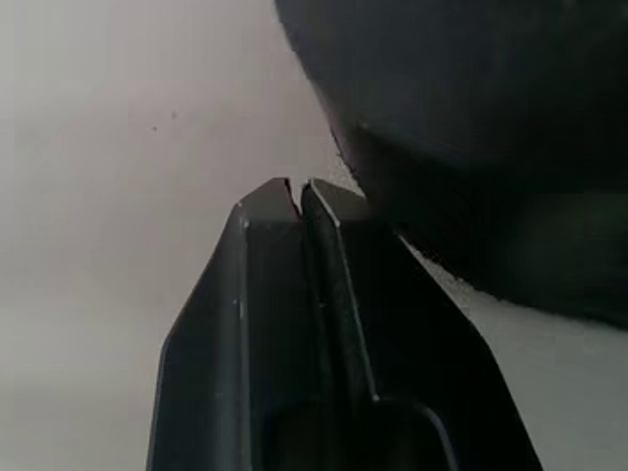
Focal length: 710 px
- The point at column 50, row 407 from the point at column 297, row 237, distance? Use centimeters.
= 5.2
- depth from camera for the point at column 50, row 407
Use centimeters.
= 10.2
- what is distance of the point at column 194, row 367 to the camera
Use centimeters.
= 6.4
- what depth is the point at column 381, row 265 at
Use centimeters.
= 7.3
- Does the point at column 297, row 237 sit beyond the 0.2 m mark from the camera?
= no
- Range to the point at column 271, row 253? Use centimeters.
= 7.3
